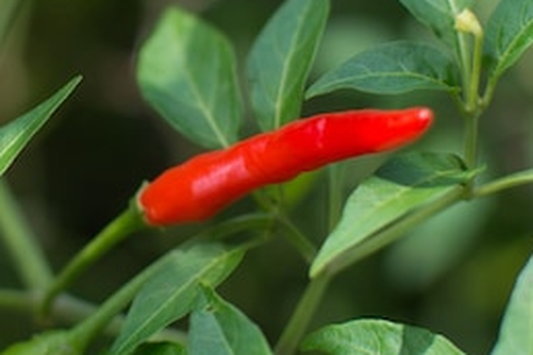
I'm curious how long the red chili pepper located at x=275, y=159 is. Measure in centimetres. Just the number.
4.8
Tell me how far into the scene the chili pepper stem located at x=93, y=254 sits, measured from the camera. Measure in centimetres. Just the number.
36.5
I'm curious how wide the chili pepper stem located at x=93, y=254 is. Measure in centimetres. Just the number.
0.3
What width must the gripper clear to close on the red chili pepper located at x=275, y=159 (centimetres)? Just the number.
0.8
